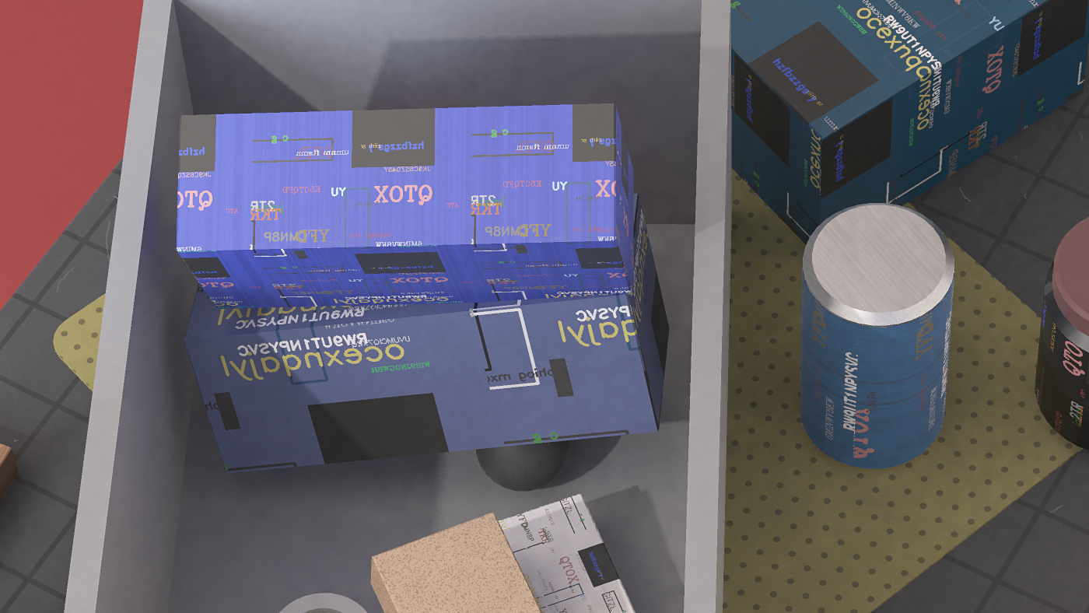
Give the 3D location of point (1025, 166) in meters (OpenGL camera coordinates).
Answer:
(0.230, 0.067, -1.967)

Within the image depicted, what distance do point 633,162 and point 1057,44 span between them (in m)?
0.21

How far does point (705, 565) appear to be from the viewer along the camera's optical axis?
1.64 meters

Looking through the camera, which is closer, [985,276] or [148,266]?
[148,266]

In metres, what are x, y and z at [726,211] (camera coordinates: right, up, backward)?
(0.078, 0.041, -1.776)

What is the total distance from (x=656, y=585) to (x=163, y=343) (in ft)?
0.80

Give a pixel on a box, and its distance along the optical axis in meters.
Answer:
(406, 205), 1.695 meters

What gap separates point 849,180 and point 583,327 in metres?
0.19

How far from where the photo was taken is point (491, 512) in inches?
73.25

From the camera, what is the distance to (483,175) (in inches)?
66.75

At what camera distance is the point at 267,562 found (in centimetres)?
185.0

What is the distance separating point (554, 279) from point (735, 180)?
0.805 feet

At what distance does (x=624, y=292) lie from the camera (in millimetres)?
1763

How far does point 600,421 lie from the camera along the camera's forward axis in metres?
1.81

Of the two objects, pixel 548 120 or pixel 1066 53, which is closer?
pixel 548 120

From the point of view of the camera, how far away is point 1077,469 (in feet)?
6.12

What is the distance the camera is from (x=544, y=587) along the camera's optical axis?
1802 mm
